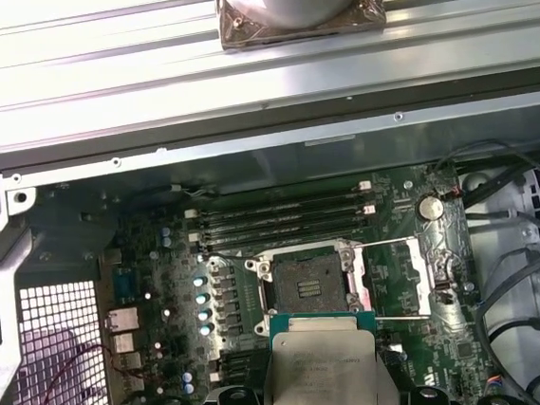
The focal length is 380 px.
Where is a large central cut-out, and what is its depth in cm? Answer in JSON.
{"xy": [390, 281], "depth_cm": 32.1}
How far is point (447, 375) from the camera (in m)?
0.31
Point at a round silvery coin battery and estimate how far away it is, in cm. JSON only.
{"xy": [433, 208], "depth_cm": 32.0}
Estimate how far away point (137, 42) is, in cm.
36.7
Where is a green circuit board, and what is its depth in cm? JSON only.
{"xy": [455, 342], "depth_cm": 31.6}
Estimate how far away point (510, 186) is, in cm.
34.3
